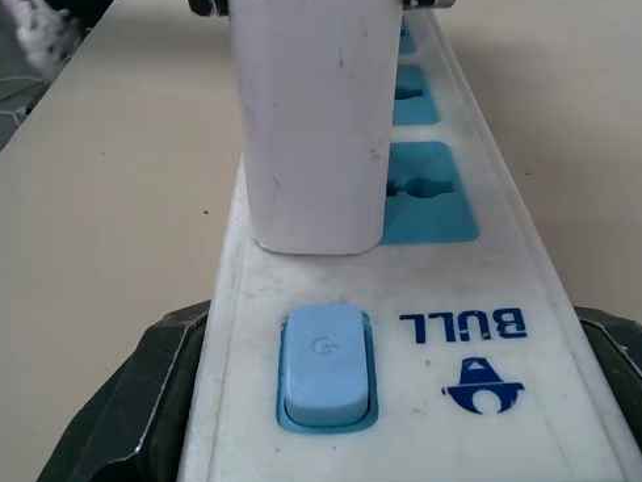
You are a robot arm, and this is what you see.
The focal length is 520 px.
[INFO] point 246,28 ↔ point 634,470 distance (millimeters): 73
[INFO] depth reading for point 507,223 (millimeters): 90
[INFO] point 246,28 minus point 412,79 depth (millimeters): -68
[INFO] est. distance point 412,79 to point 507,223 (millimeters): 62
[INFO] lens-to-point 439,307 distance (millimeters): 76
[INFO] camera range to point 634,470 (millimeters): 58
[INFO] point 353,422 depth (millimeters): 64
